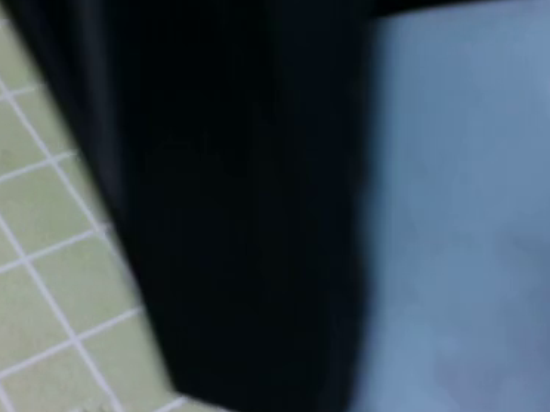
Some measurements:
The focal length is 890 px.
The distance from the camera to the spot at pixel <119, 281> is 42 centimetres.
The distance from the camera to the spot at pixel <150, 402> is 39 centimetres.
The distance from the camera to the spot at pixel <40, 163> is 46 centimetres.
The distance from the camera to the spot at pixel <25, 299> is 41 centimetres.
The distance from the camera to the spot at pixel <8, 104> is 47 centimetres.
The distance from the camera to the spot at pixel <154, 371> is 40 centimetres.
